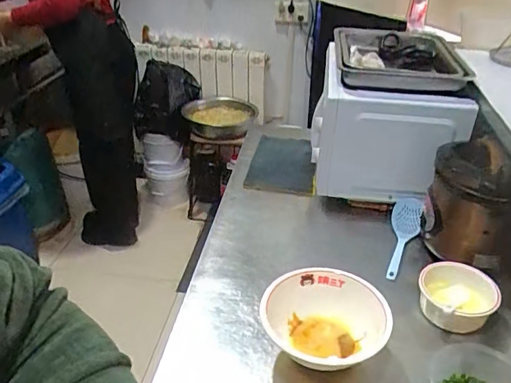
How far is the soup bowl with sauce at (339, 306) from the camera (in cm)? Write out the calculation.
Opposite edges: (259, 318), (393, 318)
True span ≈ 21.2 cm
Span in the image = 393 − 259 = 134 px
Focal length ≈ 470 px
Distance = focal length × true span ÷ span in the image = 470 × 21.2 ÷ 134 = 74.4 cm
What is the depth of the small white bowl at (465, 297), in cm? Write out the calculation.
Opposite edges: (419, 297), (502, 297)
True span ≈ 14.7 cm
Span in the image = 502 − 419 = 83 px
Distance = focal length × true span ÷ span in the image = 470 × 14.7 ÷ 83 = 83.2 cm
